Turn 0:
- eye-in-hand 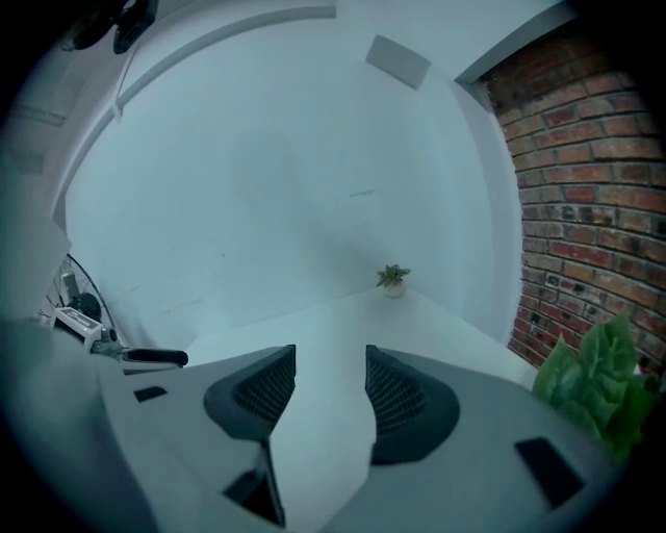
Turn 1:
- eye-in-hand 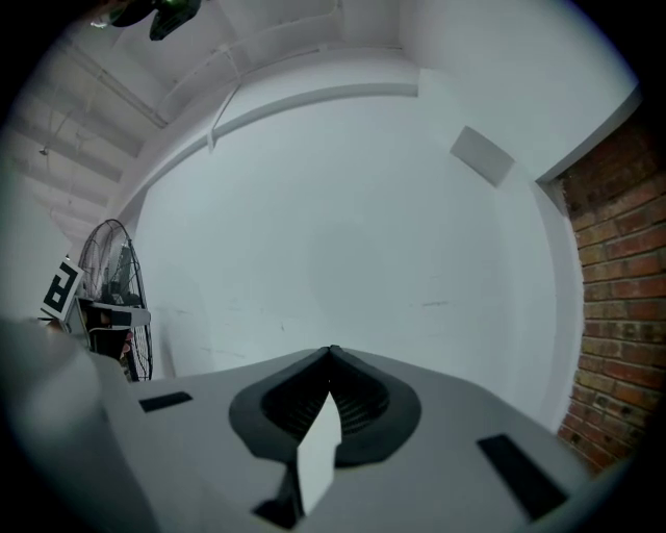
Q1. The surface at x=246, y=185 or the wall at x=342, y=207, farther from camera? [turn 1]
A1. the surface at x=246, y=185

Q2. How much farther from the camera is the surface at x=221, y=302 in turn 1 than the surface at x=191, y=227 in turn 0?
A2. 4.7 in

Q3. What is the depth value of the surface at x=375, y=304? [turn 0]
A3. 16.3 in

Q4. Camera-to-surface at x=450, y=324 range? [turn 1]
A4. 15.1 in

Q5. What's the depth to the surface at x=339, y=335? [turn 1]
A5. 17.2 in

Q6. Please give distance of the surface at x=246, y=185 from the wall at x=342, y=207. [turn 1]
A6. 16.9 in

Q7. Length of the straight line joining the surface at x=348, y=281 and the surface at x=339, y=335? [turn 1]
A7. 6.3 in

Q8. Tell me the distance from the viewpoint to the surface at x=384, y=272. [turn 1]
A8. 17.3 in

